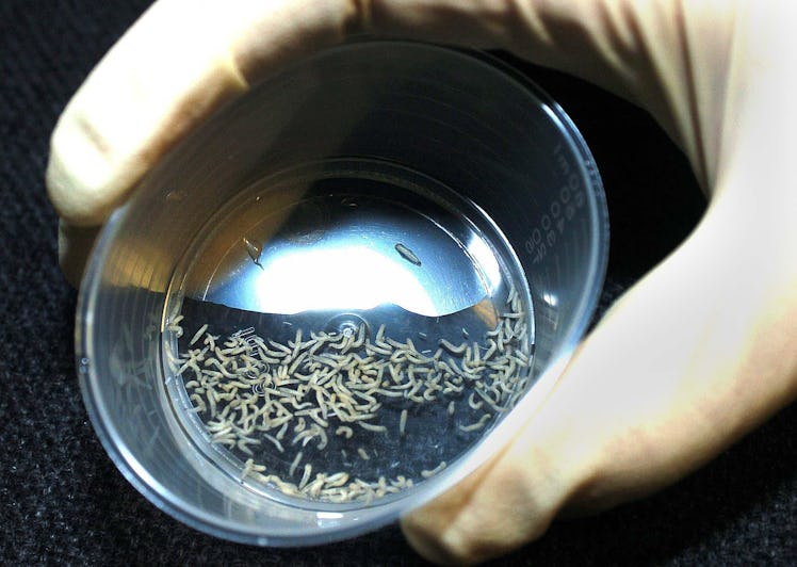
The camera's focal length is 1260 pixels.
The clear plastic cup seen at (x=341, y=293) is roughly 7.3 centimetres across.
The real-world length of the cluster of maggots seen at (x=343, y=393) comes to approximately 4.4 centimetres.
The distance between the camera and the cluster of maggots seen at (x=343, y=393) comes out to 16.2 centimetres.
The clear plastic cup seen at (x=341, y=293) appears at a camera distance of 16.8 centimetres.
